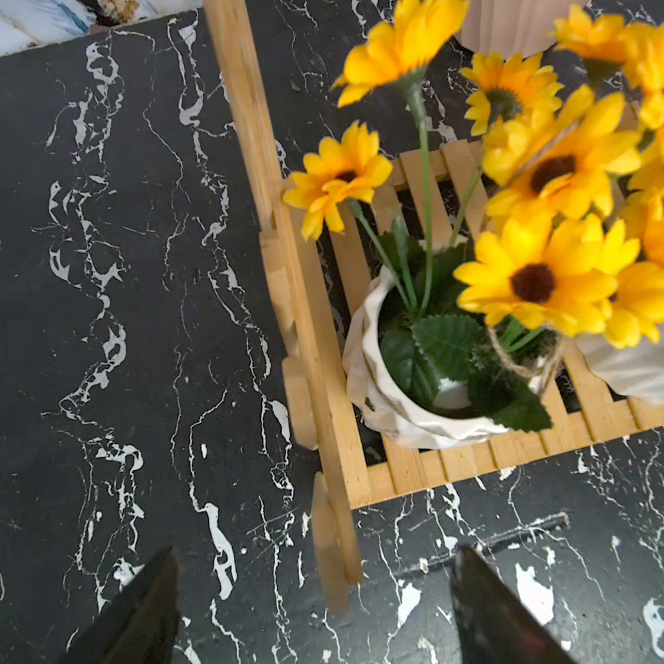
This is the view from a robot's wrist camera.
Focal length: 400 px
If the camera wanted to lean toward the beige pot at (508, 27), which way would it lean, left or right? right
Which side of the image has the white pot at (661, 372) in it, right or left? right
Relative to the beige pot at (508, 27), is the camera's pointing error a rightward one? no
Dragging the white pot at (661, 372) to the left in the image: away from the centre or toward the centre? toward the centre
